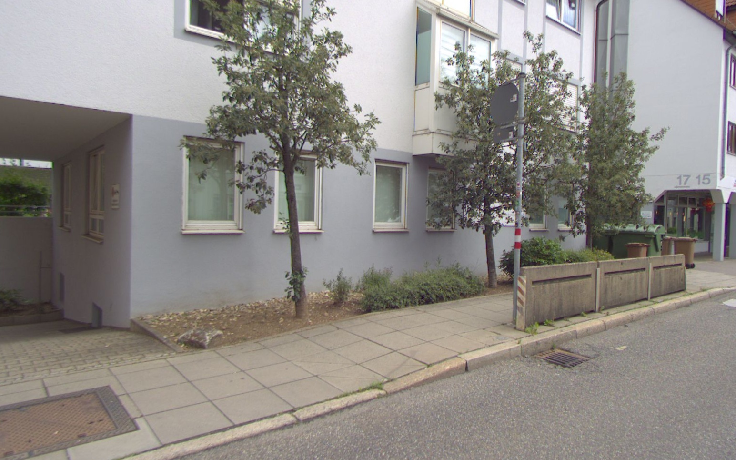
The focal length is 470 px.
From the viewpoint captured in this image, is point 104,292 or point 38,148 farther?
point 38,148

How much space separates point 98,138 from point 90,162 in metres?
1.44

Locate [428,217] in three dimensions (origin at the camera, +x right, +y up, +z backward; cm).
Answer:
(139, 27, -1079)

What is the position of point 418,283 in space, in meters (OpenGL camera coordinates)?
(0.80, -0.82, -7.47)

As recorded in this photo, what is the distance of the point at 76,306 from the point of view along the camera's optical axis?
1052cm

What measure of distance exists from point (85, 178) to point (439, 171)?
24.5ft

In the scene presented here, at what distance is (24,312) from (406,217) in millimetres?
9979

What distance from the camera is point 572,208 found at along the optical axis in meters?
12.5

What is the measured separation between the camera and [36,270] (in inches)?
554

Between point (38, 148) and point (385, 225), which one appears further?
point (38, 148)

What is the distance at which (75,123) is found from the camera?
758cm

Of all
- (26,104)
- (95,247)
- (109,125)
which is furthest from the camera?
(95,247)

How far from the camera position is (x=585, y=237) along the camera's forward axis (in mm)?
14507

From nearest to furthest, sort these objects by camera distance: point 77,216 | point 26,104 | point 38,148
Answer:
1. point 26,104
2. point 77,216
3. point 38,148

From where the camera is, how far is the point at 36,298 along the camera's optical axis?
1408cm

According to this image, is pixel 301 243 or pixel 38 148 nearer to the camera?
pixel 301 243

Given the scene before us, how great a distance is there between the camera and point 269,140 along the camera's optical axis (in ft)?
23.4

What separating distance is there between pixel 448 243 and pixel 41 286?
39.3ft

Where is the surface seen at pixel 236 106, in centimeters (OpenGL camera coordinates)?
(-167, 152, -605)

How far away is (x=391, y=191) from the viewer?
10.1 m

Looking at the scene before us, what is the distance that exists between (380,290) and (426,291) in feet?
2.70

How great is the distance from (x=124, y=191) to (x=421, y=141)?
5519mm

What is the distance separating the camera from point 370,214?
9.23 m
